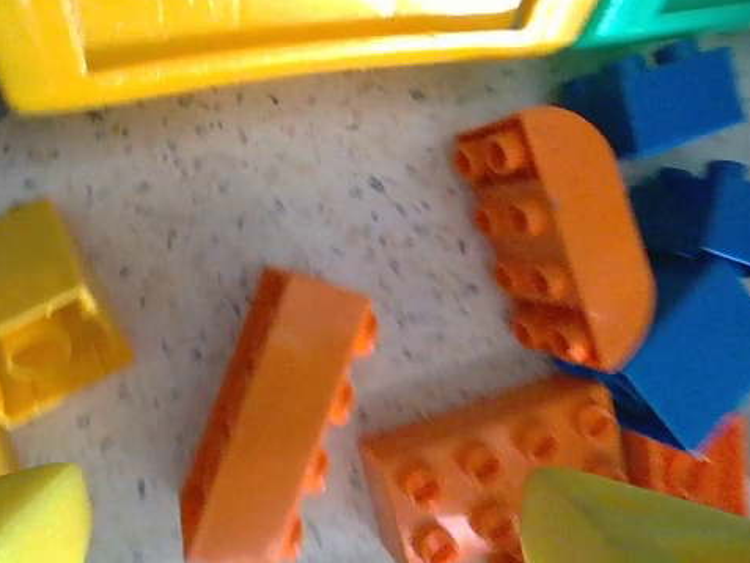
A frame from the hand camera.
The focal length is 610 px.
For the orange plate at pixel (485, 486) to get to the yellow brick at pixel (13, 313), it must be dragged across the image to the left.
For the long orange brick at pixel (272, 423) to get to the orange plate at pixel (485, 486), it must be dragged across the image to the right.
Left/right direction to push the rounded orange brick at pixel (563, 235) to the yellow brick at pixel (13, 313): left.
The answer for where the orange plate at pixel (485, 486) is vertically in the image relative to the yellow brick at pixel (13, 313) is down.
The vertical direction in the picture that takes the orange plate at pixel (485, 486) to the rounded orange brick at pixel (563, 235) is up.
